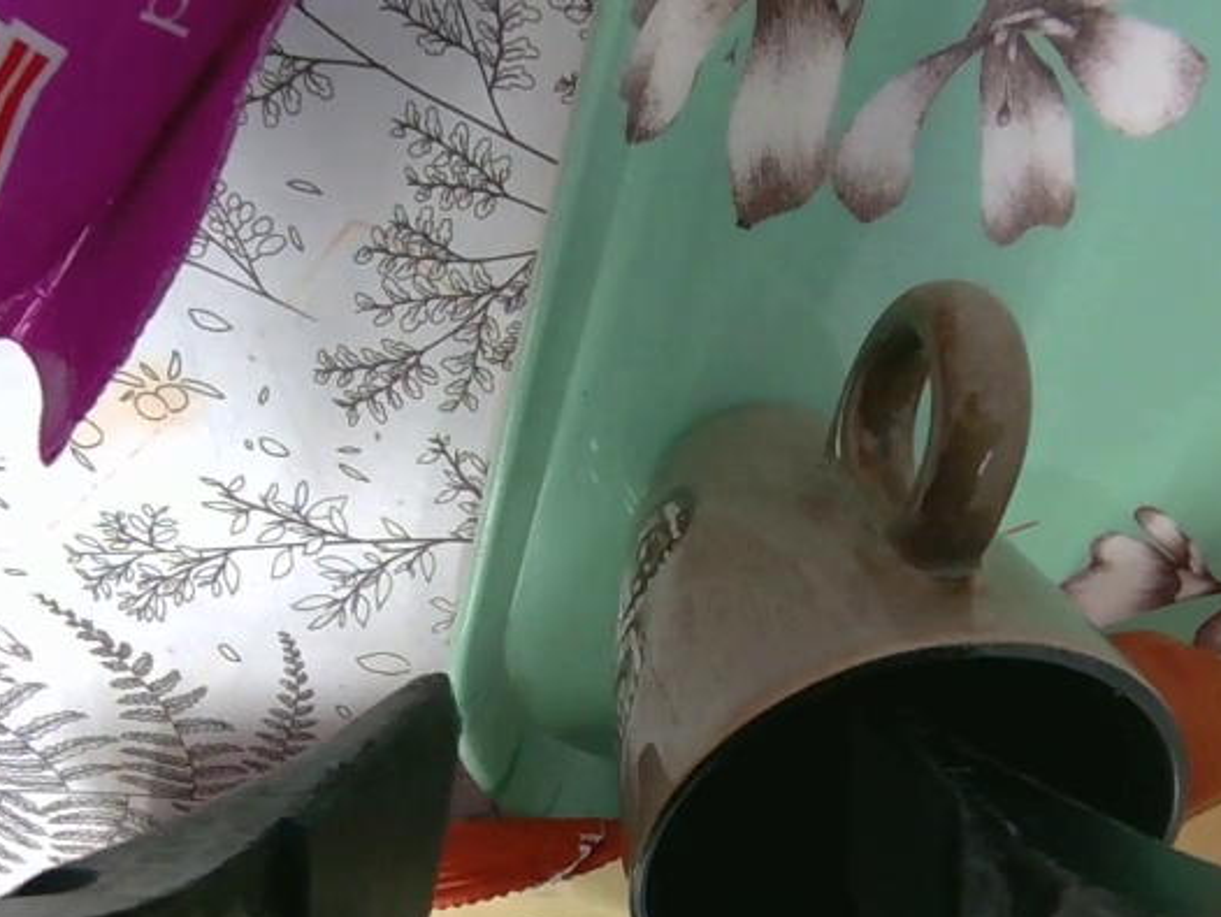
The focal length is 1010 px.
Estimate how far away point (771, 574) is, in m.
0.115
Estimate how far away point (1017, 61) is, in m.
0.152
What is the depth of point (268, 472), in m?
0.176
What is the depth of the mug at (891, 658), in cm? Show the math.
Actual size ~ 5.3 cm
Edges: (623, 764), (1059, 592)
Size in pixels = sqrt((1059 - 623)**2 + (764 - 592)**2) = 469 px
Distance = focal length * actual size / size in pixels = 1010 * 5.3 / 469 = 11.4 cm
